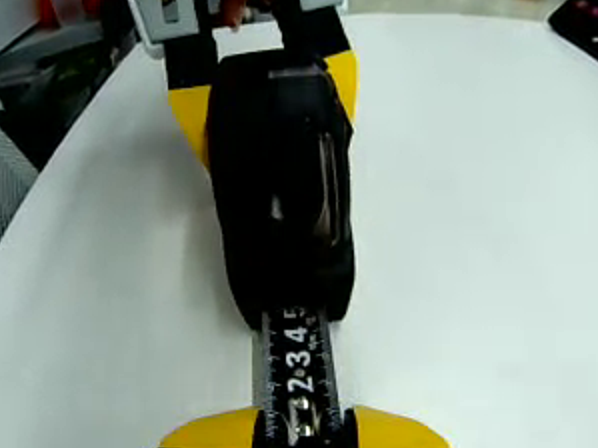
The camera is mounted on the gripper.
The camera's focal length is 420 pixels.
[INFO] est. distance point <559, 27> to the blade at pixel <297, 397>: 21 inches.
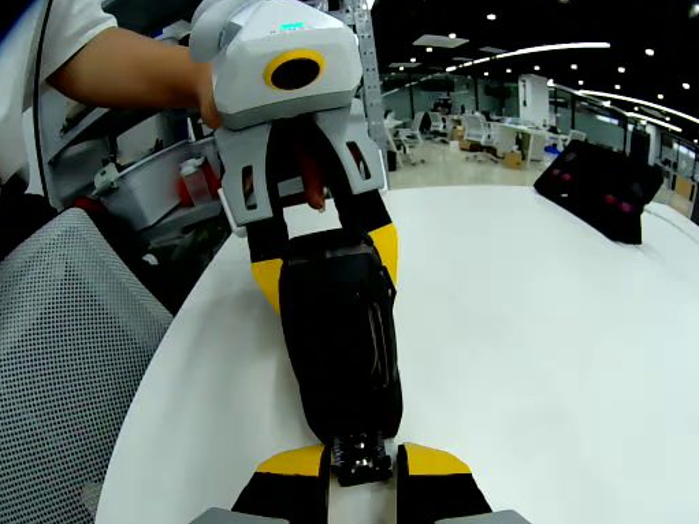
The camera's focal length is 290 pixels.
[INFO] est. distance the small blade hook at pixel <364, 459> to the case at pixel <341, 338>: 2 inches.
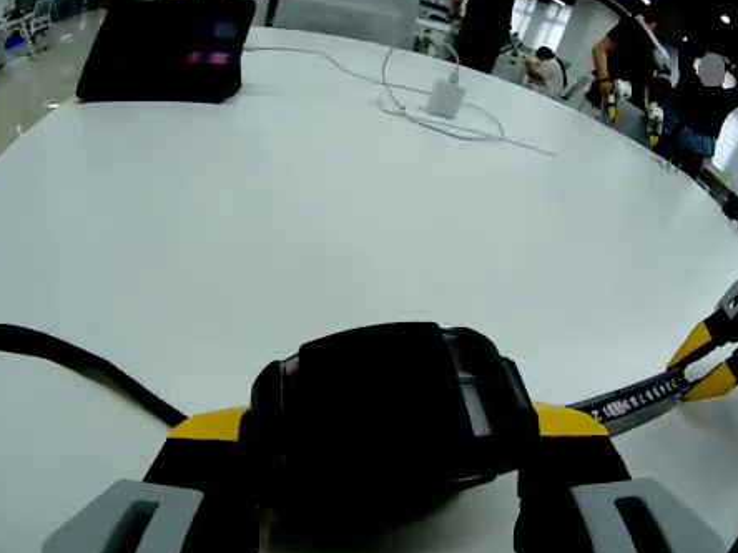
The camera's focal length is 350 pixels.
[INFO] est. distance point <228, 228> to the black tape measure case at pixel <381, 417>: 7 inches.
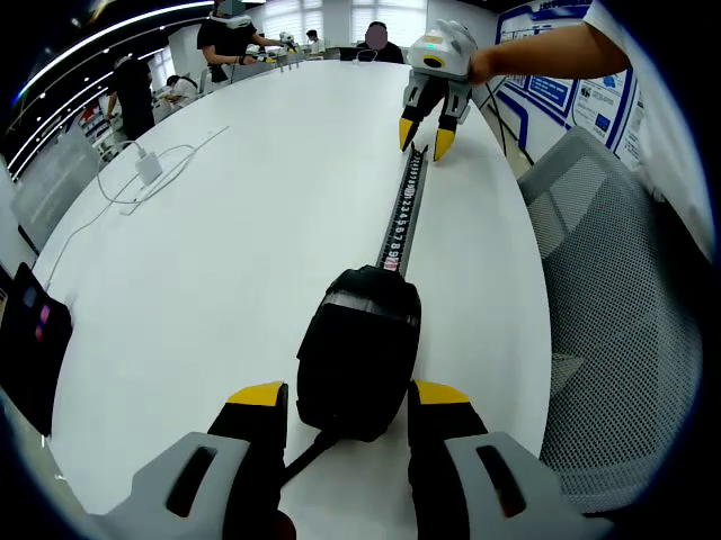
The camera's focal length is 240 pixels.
[INFO] est. distance point <361, 251> to the case at pixel <362, 353>: 6 inches.
